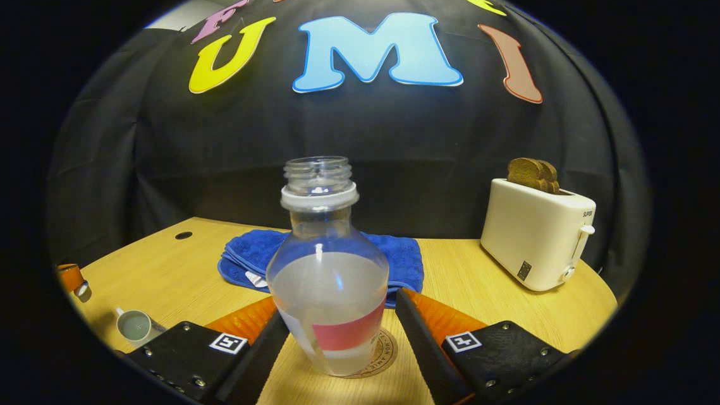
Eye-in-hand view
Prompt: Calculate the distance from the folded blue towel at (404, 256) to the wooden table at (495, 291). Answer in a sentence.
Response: The 3D distance between the folded blue towel at (404, 256) and the wooden table at (495, 291) comes to 5.4 inches.

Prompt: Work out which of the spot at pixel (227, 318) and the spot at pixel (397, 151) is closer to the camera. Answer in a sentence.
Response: In the comparison between the spot at pixel (227, 318) and the spot at pixel (397, 151), the closer to the camera is the spot at pixel (227, 318).

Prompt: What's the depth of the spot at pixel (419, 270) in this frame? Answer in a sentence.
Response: The photo places the spot at pixel (419, 270) at a depth of 8.0 inches.

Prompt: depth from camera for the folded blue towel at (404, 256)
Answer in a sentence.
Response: Measured from the camera, the folded blue towel at (404, 256) is 9.2 inches away.

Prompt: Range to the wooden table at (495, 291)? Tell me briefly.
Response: The depth of the wooden table at (495, 291) is 7.4 inches.

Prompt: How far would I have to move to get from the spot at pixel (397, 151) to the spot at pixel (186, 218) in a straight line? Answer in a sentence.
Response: From the spot at pixel (397, 151) to the spot at pixel (186, 218) it is 26.2 inches.

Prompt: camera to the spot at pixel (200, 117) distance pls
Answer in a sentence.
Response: Looking through the camera, the spot at pixel (200, 117) is about 13.7 inches away.

